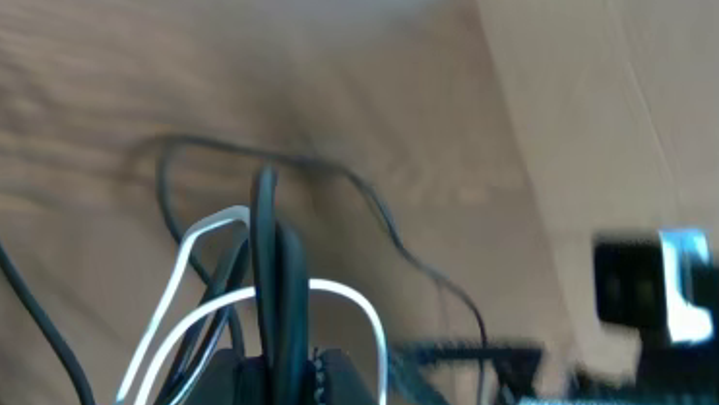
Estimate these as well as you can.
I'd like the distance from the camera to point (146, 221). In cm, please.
~32.6cm.
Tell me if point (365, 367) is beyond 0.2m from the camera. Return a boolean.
True
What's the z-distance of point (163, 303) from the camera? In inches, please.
~12.6in.
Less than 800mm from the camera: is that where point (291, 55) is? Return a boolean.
True
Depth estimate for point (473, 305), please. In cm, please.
~64.9cm.
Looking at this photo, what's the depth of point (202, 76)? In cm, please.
~39.4cm.
